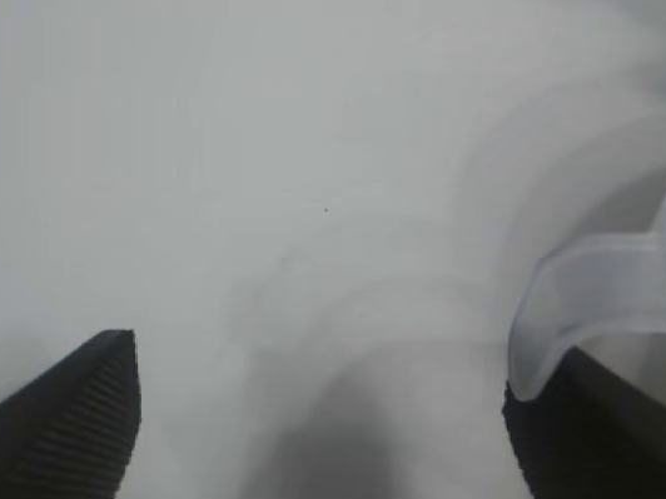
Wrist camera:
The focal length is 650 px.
**Question:** What's the camera's distance to the point at (137, 231)? Tell me briefly.
**Answer:** Roughly 8.4 in from the viewpoint.

**Question:** Guess how far the point at (349, 84) is from the lens. Tell me briefly.
**Answer:** Around 10.4 in.

**Question:** distance from camera to the point at (301, 110)? Answer in a sentence.
**Answer:** I'd estimate 10.0 in.

**Question:** Measure how far the point at (349, 84) and the point at (650, 453) are from each other. Tell me briefly.
**Answer:** 8.3 in

**Question:** How far off is the point at (254, 198) from whoever took this picture? Tell me briefly.
**Answer:** Around 8.7 in.

**Question:** Between the point at (552, 373) and the point at (650, 453), which is further from where the shot was taken? Answer in a sentence.
**Answer:** I think the point at (552, 373).

**Question:** What's the distance from my viewpoint to the point at (41, 469)? Tell me briefly.
**Answer:** Depth: 3.4 in.

**Question:** For the log: distance between the point at (301, 110) and the point at (41, 469)? Tell me briefly.
**Answer:** Straight line: 7.4 in.

